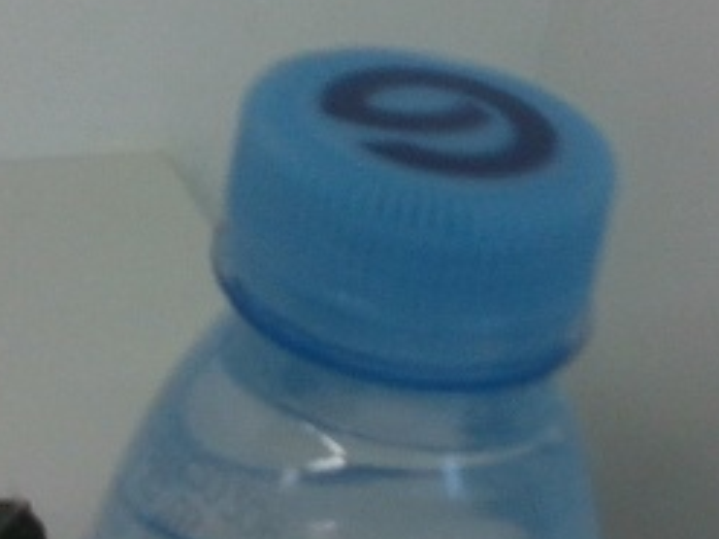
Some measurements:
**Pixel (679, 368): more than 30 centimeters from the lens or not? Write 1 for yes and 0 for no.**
1

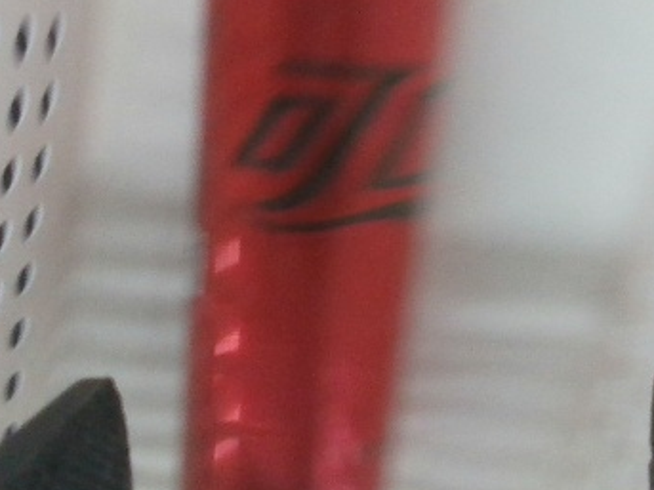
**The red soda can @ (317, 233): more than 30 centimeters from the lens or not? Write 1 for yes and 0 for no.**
0

